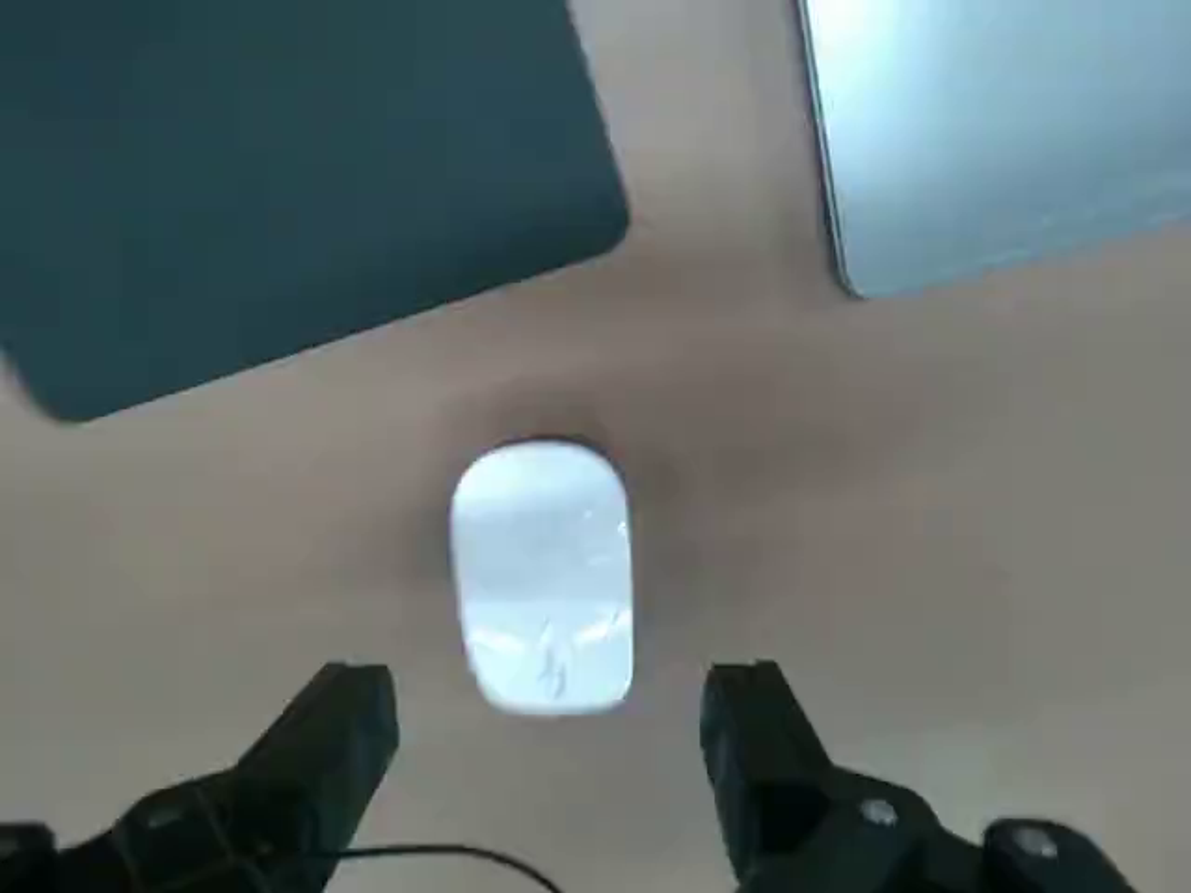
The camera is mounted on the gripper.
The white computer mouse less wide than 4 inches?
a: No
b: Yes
b

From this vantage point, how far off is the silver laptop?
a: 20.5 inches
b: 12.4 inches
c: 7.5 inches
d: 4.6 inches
c

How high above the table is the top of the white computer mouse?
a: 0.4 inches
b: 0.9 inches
b

